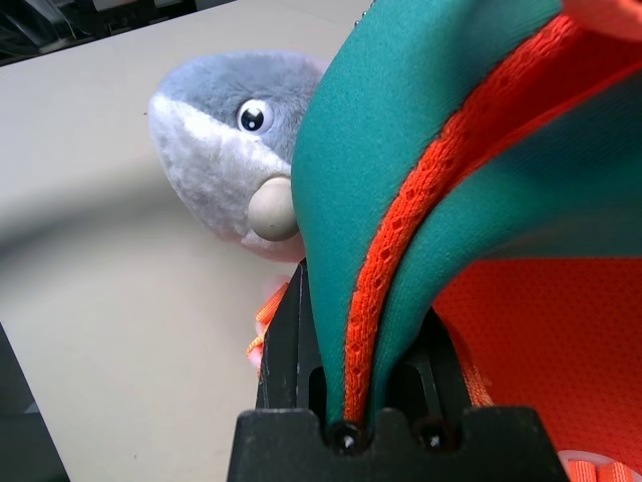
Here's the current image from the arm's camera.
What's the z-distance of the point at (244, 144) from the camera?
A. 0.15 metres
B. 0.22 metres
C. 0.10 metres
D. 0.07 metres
C
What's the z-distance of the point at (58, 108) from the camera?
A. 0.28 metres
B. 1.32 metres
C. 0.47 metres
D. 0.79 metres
C
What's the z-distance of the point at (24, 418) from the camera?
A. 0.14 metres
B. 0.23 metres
B
